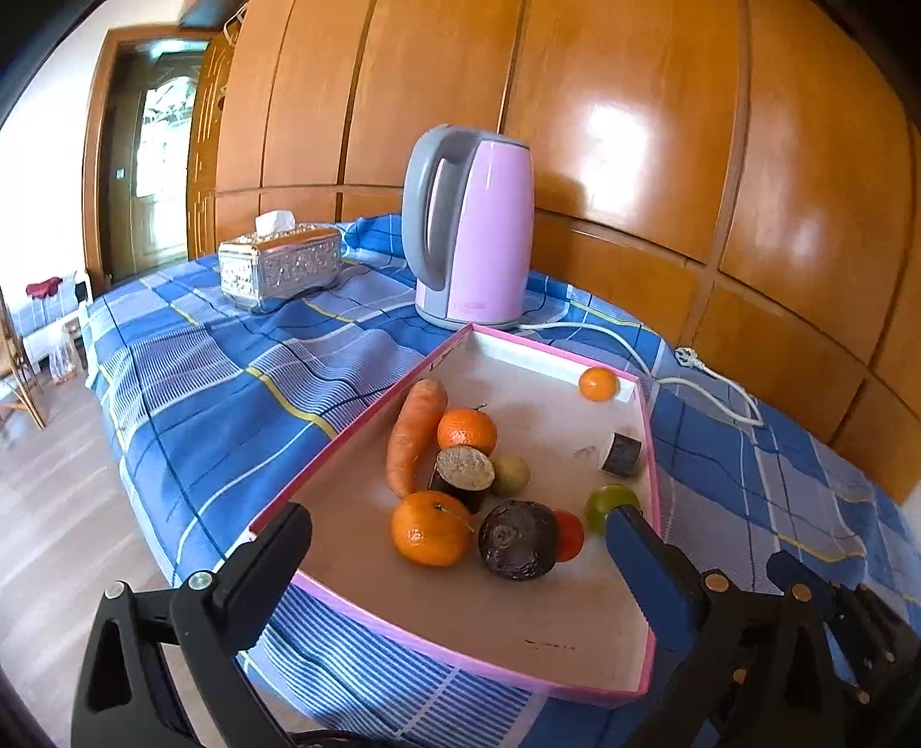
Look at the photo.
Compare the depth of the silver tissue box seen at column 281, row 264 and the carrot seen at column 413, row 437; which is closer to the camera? That would be the carrot.
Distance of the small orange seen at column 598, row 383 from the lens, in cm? It's roughly 31.5 centimetres from the lens.
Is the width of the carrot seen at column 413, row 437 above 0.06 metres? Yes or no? no
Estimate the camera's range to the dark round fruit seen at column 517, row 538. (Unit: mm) It's 153 millimetres away.
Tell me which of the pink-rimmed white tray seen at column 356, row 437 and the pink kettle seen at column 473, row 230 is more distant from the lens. The pink kettle is more distant.
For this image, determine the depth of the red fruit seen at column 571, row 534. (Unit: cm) The red fruit seen at column 571, row 534 sits about 16.7 centimetres away.
